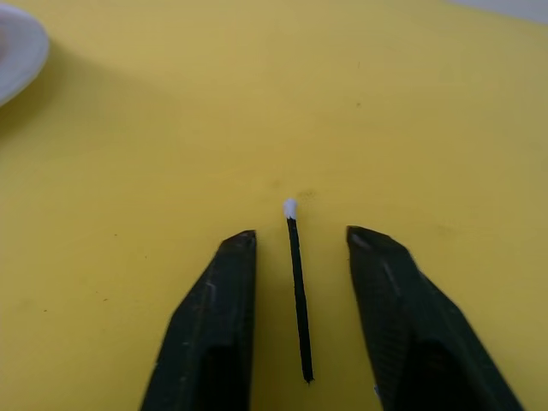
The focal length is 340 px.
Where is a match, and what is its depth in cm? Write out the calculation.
Pixel: (297, 287)
Edge pixels: (289, 198), (307, 382)
Size in pixels = √((307 - 289)² + (382 - 198)²) = 185 px
Actual size ≈ 5.6 cm
Distance from the camera = focal length × actual size / size in pixels = 340 × 5.6 / 185 = 10.3 cm
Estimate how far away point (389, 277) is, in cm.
7.0
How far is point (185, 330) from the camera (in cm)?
6.4
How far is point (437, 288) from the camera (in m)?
0.070
